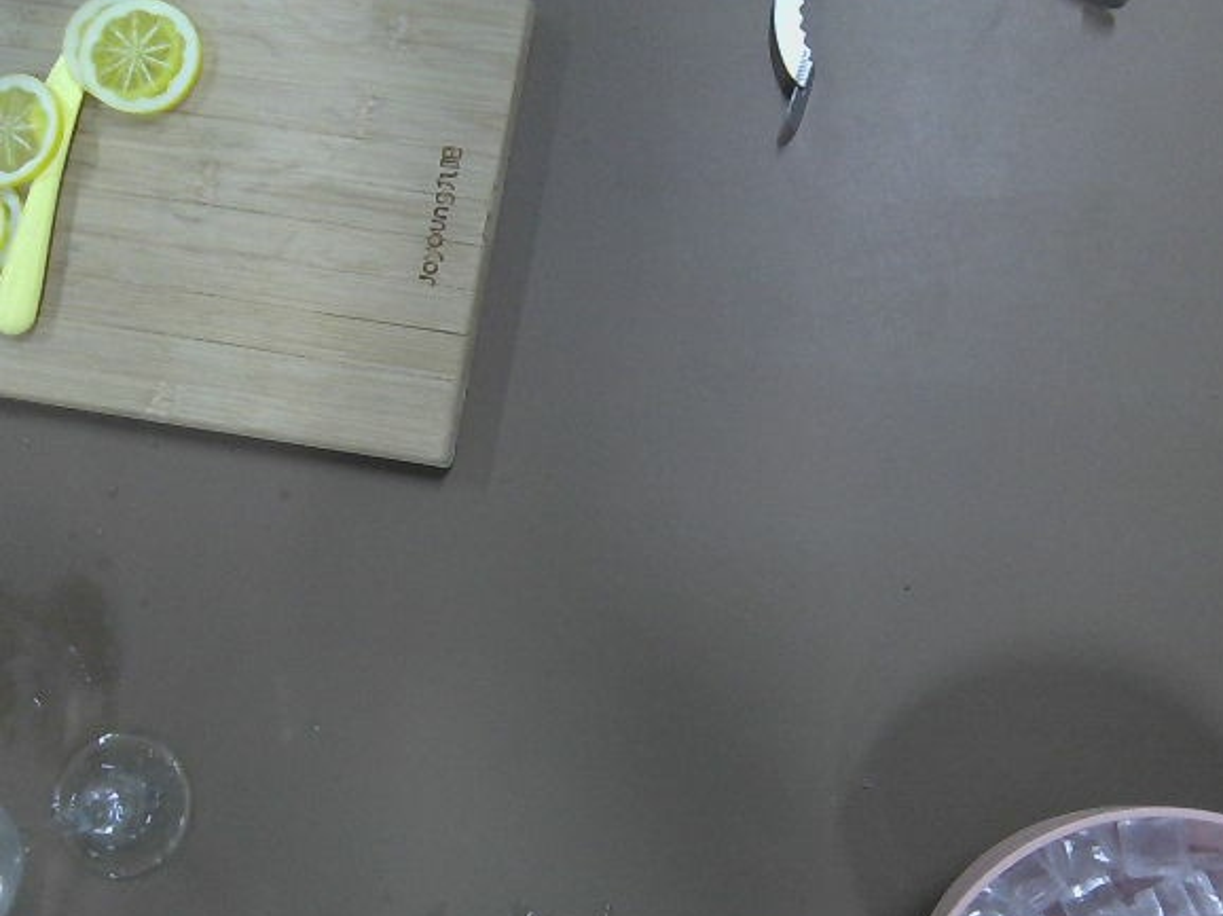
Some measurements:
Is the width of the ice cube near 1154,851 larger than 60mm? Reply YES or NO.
NO.
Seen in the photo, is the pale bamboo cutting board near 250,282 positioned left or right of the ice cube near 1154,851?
Left.
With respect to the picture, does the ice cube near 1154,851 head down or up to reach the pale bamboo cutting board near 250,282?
Up.
